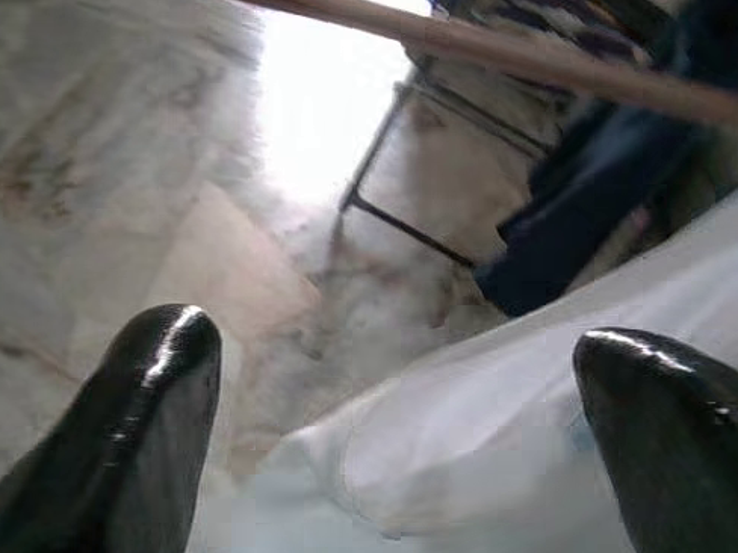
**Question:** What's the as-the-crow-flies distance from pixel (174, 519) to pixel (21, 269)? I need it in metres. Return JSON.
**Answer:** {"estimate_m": 0.957}

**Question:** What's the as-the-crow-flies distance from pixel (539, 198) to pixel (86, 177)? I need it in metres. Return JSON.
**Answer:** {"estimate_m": 0.763}

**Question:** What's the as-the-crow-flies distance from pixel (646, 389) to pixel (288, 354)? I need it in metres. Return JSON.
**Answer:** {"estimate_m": 0.937}

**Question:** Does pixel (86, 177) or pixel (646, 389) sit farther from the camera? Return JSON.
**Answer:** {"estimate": "pixel (86, 177)"}

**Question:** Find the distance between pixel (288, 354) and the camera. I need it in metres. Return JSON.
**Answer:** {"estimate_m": 0.997}

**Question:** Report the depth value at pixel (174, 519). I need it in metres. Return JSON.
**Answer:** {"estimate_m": 0.073}

